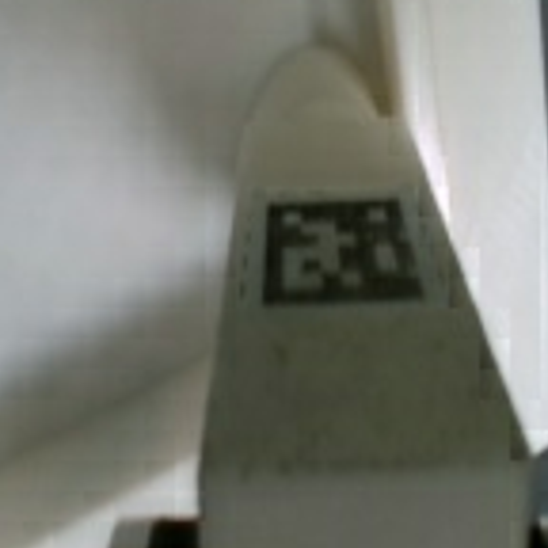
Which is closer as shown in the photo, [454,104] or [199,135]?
[454,104]

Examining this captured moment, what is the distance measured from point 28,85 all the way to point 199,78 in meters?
0.04

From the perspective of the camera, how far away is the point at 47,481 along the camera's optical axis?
0.14m

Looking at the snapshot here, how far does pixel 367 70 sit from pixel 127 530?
80mm

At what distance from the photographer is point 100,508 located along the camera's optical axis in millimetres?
133

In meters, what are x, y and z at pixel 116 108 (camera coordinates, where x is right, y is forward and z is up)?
(-0.036, 0.138, 0.021)

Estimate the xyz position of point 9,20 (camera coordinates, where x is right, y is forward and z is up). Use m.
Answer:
(-0.057, 0.133, 0.031)

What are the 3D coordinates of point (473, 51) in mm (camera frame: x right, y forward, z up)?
(38, 112, 24)

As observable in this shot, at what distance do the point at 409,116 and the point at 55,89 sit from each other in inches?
3.09

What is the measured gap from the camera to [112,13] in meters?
0.13

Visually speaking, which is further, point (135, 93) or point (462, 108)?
point (135, 93)

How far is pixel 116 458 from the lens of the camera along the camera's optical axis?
0.453ft

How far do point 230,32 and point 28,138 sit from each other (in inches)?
1.88

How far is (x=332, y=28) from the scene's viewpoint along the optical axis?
0.14 metres

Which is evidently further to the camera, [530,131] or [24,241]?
[24,241]

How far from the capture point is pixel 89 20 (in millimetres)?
134

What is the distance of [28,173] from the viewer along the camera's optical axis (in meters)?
0.14

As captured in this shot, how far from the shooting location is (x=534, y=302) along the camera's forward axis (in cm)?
12.6

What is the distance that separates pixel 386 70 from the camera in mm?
129

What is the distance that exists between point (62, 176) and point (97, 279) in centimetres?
1.6

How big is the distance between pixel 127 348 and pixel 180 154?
0.03 m
